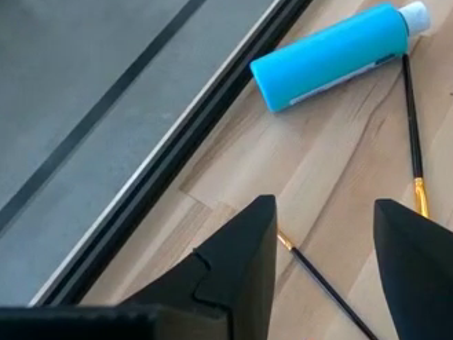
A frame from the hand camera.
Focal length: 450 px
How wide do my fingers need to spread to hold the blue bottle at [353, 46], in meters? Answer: Maybe 0.047 m.
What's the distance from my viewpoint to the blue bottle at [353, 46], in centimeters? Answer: The camera is 38.1 cm from the blue bottle at [353, 46].
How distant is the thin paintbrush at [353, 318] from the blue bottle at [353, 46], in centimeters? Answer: Somewhere around 21.7 cm.
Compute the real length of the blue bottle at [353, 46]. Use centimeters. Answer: About 16.3 cm.
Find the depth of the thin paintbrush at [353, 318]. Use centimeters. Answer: The camera is 30.3 cm from the thin paintbrush at [353, 318].
